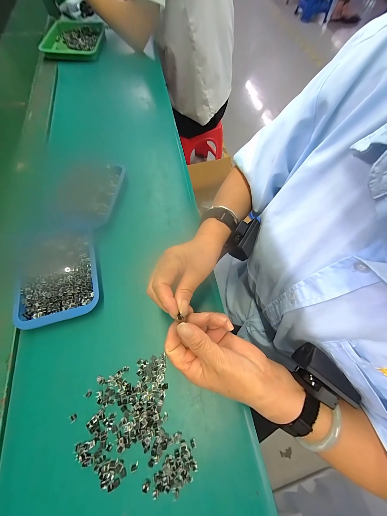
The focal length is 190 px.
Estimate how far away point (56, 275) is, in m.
0.287
